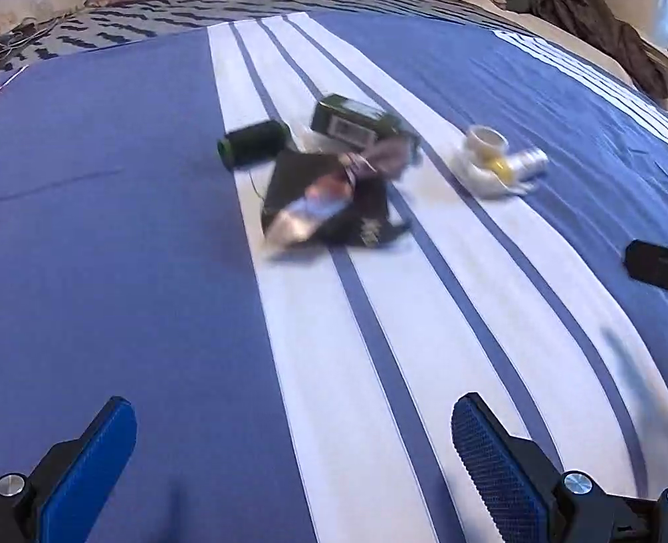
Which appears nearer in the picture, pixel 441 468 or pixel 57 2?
pixel 441 468

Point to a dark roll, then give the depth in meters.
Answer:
[251, 142], 0.281 meters

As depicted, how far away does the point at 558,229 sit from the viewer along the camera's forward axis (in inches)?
10.05

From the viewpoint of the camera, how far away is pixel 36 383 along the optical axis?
154 mm

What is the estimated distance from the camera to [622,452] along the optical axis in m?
0.15

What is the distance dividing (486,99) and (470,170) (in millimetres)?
214

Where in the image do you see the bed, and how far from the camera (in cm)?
(30, 257), 21.2 cm

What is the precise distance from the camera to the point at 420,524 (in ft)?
0.42

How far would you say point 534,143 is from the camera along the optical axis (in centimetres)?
35.0

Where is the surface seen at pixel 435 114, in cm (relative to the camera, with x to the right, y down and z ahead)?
(10.1, -15.3, 37.2)

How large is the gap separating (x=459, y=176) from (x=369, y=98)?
0.520 feet

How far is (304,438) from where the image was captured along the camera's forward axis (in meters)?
0.15

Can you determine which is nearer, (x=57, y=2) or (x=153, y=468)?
(x=153, y=468)

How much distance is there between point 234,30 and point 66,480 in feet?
2.44

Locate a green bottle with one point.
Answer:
[347, 119]

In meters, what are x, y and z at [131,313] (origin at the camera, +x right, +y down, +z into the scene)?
(-0.102, 0.021, 0.189)

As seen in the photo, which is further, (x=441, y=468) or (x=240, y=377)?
(x=240, y=377)

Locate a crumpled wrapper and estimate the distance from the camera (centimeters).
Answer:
(330, 197), 23.0 centimeters

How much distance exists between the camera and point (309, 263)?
22.1cm

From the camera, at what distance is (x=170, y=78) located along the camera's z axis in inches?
17.26

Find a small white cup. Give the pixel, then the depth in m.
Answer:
(486, 141), 0.303 m

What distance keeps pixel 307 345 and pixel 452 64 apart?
1.653 feet
